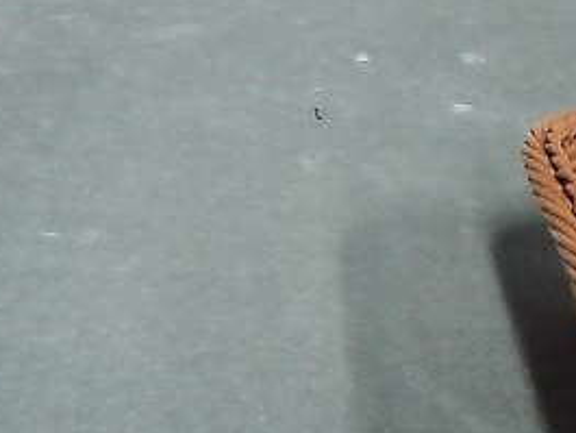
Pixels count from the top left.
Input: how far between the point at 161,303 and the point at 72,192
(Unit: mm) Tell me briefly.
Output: About 92 millimeters apart.
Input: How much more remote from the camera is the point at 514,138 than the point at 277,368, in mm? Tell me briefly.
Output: Approximately 160 millimeters.
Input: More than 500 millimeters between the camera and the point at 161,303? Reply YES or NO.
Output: NO
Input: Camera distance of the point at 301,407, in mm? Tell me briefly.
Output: Maybe 313 millimeters.
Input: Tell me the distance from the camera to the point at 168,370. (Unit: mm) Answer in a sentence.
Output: Its depth is about 327 millimeters.
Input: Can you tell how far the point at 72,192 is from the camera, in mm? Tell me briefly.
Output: Maybe 428 millimeters.
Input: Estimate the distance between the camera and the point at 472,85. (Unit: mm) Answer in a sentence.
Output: That's 546 millimeters.
